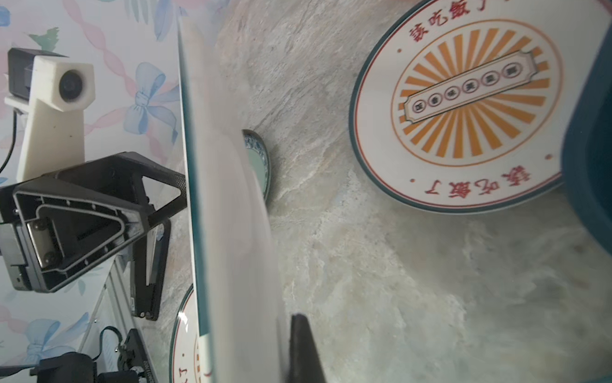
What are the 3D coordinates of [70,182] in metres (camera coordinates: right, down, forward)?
(-0.159, -0.005, 0.188)

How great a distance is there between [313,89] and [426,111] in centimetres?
14.5

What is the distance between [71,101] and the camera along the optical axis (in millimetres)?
188

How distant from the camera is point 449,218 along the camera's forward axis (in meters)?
0.256

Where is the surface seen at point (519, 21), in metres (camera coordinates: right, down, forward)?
(0.158, -0.121, 0.252)

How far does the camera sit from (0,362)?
1.916ft

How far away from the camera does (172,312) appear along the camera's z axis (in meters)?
0.478

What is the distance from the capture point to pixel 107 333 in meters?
0.547

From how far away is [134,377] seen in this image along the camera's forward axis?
0.453m

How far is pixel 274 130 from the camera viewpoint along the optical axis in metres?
0.414

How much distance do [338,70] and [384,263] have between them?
0.207 meters

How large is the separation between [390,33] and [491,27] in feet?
0.267

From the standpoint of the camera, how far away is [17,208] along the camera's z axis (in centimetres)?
15.8

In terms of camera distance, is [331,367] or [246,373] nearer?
[246,373]

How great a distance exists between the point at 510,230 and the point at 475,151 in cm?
5.6

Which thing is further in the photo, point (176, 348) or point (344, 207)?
point (176, 348)

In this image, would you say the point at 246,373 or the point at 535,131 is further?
the point at 535,131

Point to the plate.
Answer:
(233, 219)
